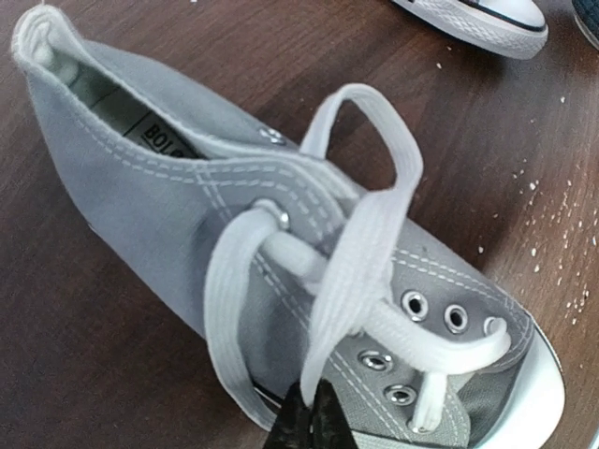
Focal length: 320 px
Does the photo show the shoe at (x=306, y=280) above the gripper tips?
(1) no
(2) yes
2
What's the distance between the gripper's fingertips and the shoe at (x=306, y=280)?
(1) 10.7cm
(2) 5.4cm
2
